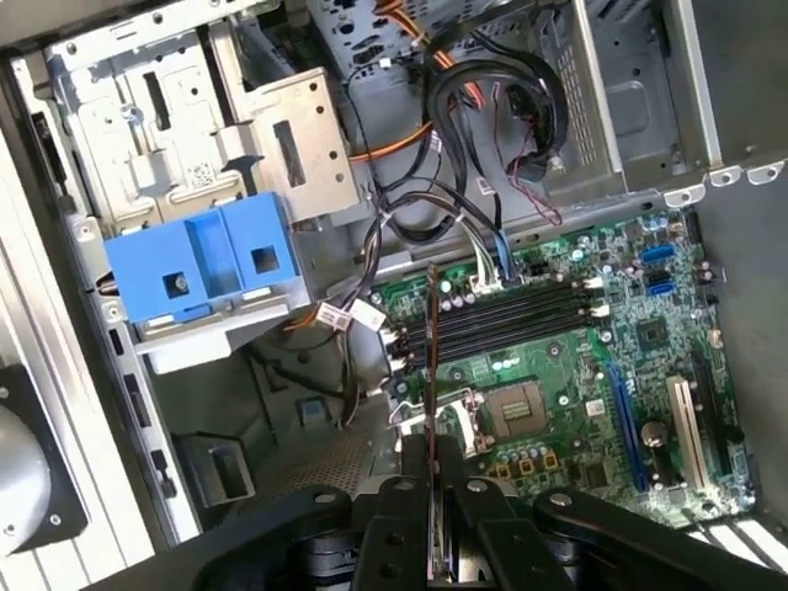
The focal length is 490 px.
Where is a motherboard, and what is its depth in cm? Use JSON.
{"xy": [584, 378], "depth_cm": 36.4}
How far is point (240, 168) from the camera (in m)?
0.21
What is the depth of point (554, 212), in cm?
35.7
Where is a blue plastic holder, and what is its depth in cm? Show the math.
Position in the image: (179, 267)
Endpoints: (190, 217), (216, 303)
Span in the image = √((216 − 190)² + (303 − 217)²) = 90 px
Physical span ≈ 4.0 cm
Distance = focal length × physical span ÷ span in the image = 490 × 4.0 ÷ 90 = 21.8 cm
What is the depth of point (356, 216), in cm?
31.7
